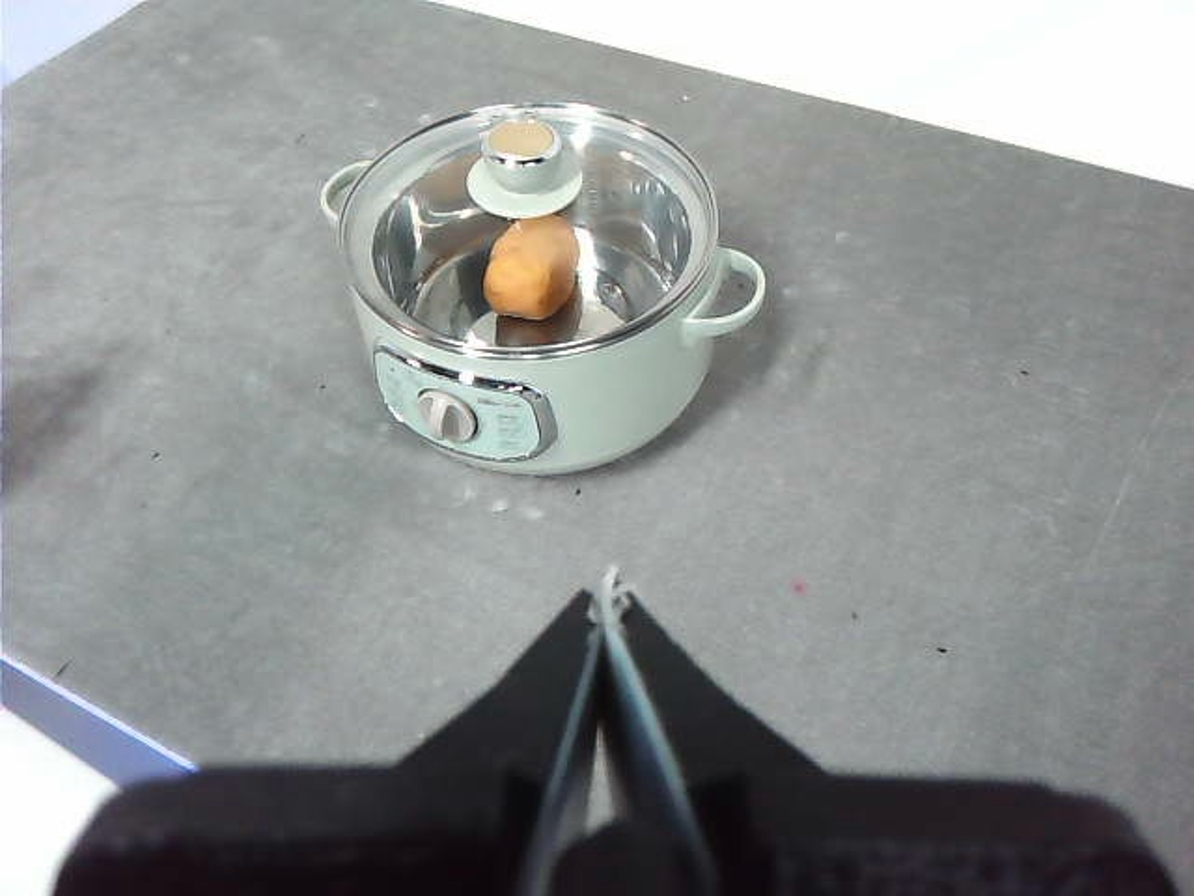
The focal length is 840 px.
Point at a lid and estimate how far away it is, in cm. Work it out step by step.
Pixel: (637, 187)
Endpoints: (340, 230), (715, 230)
Size in pixels = 715 - 340 = 375 px
True size ≈ 24.1 cm
Depth = focal length × true size / size in pixels = 840 × 24.1 / 375 = 54.0 cm
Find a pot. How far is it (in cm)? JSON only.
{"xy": [560, 402], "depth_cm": 49.7}
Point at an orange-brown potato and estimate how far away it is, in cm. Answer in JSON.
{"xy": [527, 266], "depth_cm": 56.0}
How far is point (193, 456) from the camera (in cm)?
58.9
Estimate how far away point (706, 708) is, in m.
0.092
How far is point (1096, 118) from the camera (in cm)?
74.8
